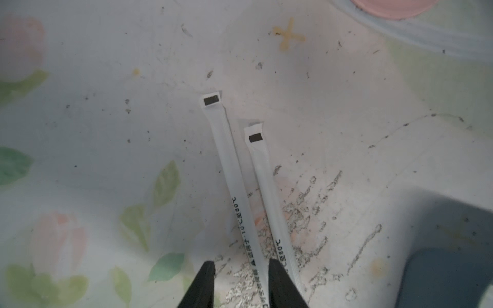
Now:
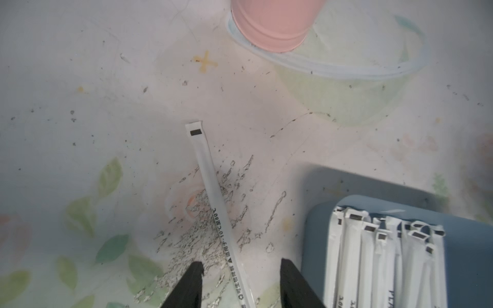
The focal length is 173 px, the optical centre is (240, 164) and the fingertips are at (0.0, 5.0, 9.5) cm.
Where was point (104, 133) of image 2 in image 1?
[160, 129]
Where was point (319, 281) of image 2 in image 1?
out of view
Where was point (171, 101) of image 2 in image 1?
[240, 90]
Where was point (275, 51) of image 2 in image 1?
[391, 18]
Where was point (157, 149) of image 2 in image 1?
[220, 153]
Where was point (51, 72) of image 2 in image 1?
[105, 50]
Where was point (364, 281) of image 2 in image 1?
out of view
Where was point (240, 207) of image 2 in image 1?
[317, 238]
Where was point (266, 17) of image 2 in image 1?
out of view
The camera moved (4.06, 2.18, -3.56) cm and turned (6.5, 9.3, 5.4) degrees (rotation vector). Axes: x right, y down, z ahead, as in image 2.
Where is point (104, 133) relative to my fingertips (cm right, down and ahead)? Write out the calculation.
Same point in image 1: (160, 129)
Lens distortion: small
Corrected for the turn = (160, 129) rotated by (-6.5, -9.3, -5.4) degrees = (122, 156)
Parallax in y = 156 − 133 = 23 px
Pixels from centre = 156 − 164 = -8 px
Depth = (focal length × move down − pixels from centre × move ahead) ÷ parallax = (173 × 2.18 − (-8) × (-3.56)) ÷ 23 = (377.14 − 28.48) ÷ 23 = 348.66 ÷ 23 = 15.2 cm
Right of the camera = (x − centre x) × depth ÷ focal length = (104 − 240) × 15.2 ÷ 173 = -11.9 cm
Down from the camera = (y − centre y) × depth ÷ focal length = (133 − 164) × 15.2 ÷ 173 = -2.7 cm
Offset = (right, down, depth) − fingertips = (-11.9, -2.7, 15.2) − (0.0, 5.0, 9.5) = (-11.9, -7.7, 5.7) cm
Between the fingers? no
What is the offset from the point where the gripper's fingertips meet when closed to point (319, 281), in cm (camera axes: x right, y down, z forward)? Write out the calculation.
Same point in image 1: out of view, so can't triangulate
Estimated depth ≈ 14.5 cm
Right of the camera ≈ 6.6 cm
Down from the camera ≈ 9.2 cm
Offset = (right, down, depth) − fingertips = (6.6, 9.2, 14.5) − (0.0, 5.0, 9.5) = (6.6, 4.2, 5.0) cm
Between the fingers? no
